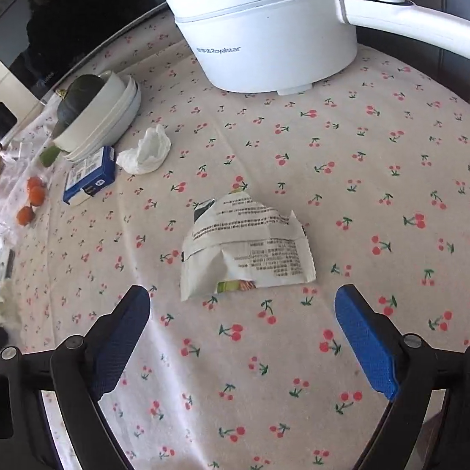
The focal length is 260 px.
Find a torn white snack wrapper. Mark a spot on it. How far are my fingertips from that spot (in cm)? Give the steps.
Where the fingertips would meet: pixel (245, 289), depth ≈ 12.9 cm
Torn white snack wrapper: pixel (245, 248), depth ≈ 17.7 cm
Forward = object depth - fingertip depth = 17.7 - 12.9 = 4.8 cm
Right of the fingertips ≈ 0.1 cm
Down from the fingertips ≈ -1.6 cm
Total distance = sqrt(forward^2 + right^2 + down^2) = sqrt(4.8^2 + 0.1^2 + (-1.6)^2) = 5.1 cm
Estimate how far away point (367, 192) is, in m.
0.186
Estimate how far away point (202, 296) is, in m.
0.189
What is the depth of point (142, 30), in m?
0.355
